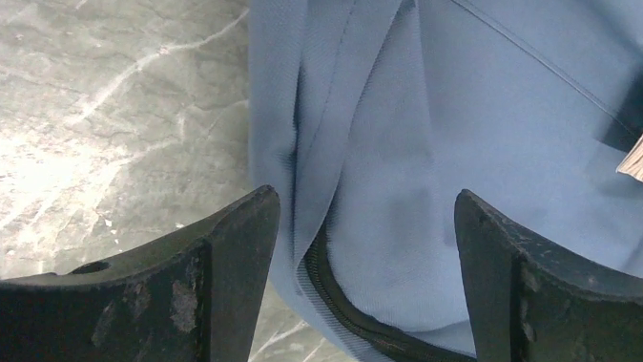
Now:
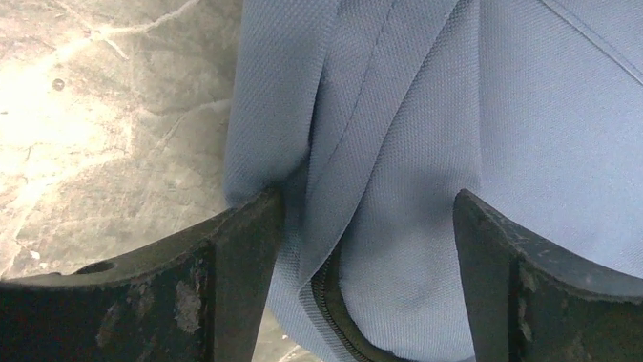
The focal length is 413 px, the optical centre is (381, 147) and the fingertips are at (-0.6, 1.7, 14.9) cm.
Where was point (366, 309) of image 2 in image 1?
[352, 278]
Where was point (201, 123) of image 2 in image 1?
[236, 117]
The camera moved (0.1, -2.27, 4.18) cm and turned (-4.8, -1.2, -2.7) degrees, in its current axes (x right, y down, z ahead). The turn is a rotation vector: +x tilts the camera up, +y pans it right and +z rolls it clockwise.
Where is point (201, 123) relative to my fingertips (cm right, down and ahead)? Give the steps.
In image 1: (236, 117)
Lens distortion: small
With the camera's turn undone = (236, 117) rotated by (4.8, 1.2, 2.7) degrees = (247, 76)
Parallax in y = 76 − 123 = -47 px
Pixels from centre = 76 − 147 = -71 px
Depth = (focal length × move down − pixels from centre × move ahead) ÷ parallax = (413 × (-2.27) − (-71) × 4.18) ÷ (-47) = (-937.51 − (-296.78)) ÷ (-47) = -640.73 ÷ (-47) = 13.6 cm
Right of the camera = (x − centre x) × depth ÷ focal length = (201 − 381) × 13.6 ÷ 413 = -5.9 cm
Down from the camera = (y − centre y) × depth ÷ focal length = (123 − 147) × 13.6 ÷ 413 = -0.8 cm
From the fingertips = (right, down, depth) − fingertips = (-5.9, -0.8, 13.6) − (-0.6, 1.7, 14.9) = (-5.3, -2.5, -1.3) cm
Would closing now pinch that exact spot? no
